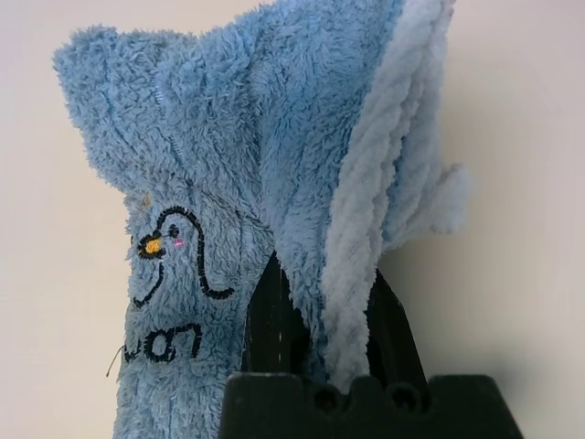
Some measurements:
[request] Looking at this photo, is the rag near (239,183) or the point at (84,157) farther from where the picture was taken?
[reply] Probably the point at (84,157).
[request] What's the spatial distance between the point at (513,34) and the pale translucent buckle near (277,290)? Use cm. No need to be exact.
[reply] No pale translucent buckle in view, so I can't say.
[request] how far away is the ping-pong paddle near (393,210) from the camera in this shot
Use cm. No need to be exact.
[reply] I can't spot any ping-pong paddle.
